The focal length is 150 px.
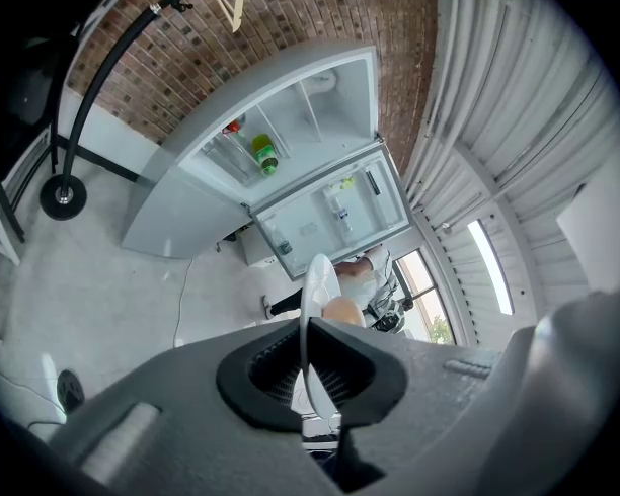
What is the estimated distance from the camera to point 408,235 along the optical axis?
3.021 metres

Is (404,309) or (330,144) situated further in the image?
(404,309)

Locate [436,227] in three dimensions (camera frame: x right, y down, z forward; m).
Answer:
(2.766, -0.445, 2.773)

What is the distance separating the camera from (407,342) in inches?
2.54

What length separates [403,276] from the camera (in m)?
3.172

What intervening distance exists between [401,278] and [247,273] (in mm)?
3174

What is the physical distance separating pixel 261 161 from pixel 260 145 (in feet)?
0.440

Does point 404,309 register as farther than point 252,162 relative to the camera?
Yes

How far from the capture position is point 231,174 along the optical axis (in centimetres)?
71.6

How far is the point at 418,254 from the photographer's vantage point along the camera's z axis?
314.0 cm

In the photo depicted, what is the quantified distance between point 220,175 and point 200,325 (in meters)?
0.969

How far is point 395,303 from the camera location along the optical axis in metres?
1.539

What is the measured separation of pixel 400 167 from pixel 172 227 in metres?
2.869

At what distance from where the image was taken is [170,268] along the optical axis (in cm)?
83.4

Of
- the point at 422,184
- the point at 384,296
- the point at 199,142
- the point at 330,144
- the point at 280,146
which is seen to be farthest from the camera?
the point at 422,184

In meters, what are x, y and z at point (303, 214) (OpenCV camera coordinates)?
(-0.035, -0.178, 0.787)

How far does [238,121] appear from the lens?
49.1cm

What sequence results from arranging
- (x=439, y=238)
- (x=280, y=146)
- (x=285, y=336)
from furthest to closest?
(x=439, y=238) → (x=280, y=146) → (x=285, y=336)

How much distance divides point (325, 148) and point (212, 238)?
864 millimetres

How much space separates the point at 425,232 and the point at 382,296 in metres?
2.497

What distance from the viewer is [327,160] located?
0.732m

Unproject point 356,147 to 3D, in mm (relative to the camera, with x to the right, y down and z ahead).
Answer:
(242, -529, 694)

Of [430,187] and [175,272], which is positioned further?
[430,187]
